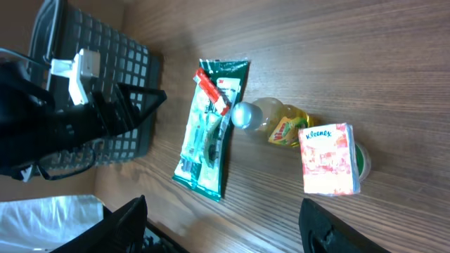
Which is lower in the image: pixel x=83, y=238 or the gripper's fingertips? pixel x=83, y=238
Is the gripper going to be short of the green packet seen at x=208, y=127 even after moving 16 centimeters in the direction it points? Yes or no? yes
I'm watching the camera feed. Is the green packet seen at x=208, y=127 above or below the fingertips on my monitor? above
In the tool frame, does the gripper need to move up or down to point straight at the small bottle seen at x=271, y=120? down
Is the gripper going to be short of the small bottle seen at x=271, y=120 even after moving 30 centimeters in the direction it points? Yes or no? no
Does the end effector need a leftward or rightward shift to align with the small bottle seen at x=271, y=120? right
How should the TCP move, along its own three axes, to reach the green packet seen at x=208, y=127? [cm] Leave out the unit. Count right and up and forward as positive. (-3.2, -12.6, 35.3)
